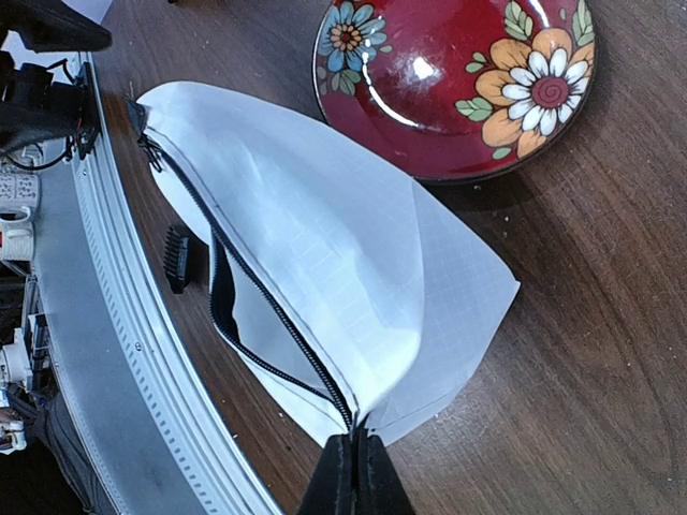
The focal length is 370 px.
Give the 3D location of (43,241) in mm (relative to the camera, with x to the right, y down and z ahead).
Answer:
(-646, -27, 582)

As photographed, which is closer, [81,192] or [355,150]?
[355,150]

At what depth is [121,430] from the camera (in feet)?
1.343

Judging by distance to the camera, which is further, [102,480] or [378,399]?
[102,480]

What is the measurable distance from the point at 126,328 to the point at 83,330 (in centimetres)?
18.0

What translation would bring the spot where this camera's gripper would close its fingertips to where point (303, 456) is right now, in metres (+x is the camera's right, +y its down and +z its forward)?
(-0.036, 0.096, 0.150)

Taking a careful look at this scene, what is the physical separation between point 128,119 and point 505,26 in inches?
15.92

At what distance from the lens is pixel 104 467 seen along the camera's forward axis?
0.489m

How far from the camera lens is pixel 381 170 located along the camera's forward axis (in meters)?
0.135

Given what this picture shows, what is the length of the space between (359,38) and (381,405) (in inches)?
7.83

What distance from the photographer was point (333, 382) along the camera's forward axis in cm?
10.9

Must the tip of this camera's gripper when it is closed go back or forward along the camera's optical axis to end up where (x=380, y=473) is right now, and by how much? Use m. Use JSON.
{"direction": "back", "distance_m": 0.022}

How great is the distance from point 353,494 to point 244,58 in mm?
295

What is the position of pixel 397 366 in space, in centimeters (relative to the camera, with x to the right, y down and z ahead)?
(1.4, 3.3, 10.3)

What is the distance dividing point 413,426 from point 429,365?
24 mm

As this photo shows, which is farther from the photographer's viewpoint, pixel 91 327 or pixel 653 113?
pixel 91 327

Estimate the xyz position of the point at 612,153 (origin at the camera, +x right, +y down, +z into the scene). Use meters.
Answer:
(0.127, -0.049, 0.139)

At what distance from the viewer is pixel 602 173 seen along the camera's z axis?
14.2cm

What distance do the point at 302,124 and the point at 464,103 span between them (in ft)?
0.283

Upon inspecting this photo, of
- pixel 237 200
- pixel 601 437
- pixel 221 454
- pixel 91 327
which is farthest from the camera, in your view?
pixel 91 327

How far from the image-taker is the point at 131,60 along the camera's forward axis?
1.201ft

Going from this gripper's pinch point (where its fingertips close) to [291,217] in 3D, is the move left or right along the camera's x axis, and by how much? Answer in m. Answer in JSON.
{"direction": "left", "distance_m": 0.020}

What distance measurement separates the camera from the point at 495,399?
17.3 centimetres

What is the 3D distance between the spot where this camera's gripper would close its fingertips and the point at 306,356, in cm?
3.6

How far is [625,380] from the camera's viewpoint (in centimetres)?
13.8

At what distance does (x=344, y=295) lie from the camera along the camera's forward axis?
0.366 ft

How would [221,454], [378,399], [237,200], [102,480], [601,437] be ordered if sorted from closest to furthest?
[378,399] < [237,200] < [601,437] < [221,454] < [102,480]
